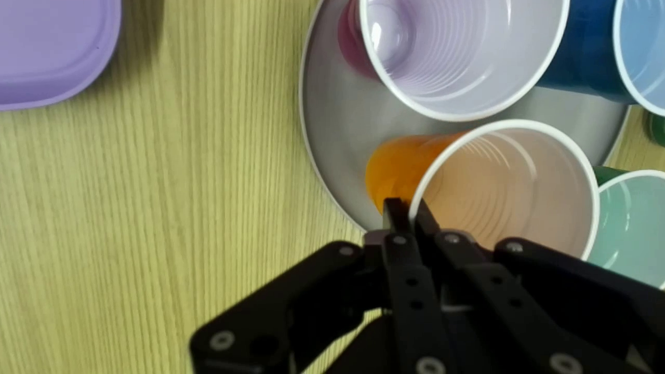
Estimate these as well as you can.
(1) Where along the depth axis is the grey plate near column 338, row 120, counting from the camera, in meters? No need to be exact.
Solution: The depth is 0.27m.
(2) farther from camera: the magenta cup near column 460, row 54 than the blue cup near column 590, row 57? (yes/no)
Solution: Yes
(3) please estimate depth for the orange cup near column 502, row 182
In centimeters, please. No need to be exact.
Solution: Roughly 21cm from the viewpoint.
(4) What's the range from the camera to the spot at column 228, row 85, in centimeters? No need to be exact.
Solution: 26cm or so.
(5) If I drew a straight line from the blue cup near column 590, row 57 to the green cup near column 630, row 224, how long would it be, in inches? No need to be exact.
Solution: 4in or so.
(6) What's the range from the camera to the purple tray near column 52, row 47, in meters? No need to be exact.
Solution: 0.23m from the camera.
